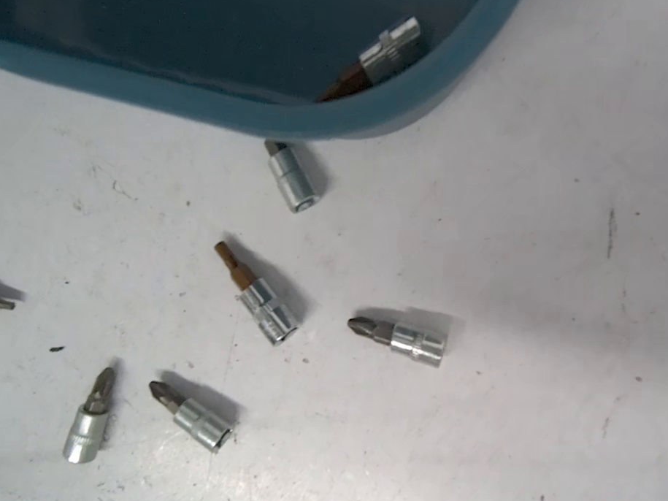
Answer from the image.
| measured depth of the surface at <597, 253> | 14.5cm |
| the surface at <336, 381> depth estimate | 16.9cm |
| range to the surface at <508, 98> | 15.2cm |
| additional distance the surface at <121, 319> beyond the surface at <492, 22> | 9.8cm |
